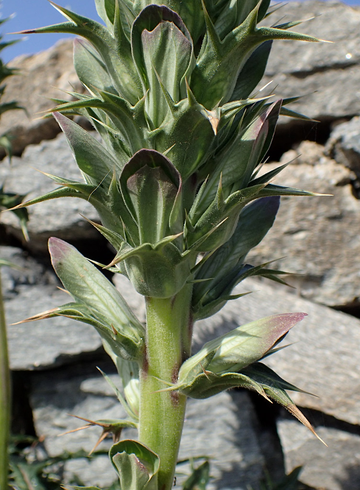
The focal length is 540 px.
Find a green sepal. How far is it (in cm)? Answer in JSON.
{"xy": [235, 350], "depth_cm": 15.6}
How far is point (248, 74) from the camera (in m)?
0.17
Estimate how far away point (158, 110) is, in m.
0.16
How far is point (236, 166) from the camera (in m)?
0.15
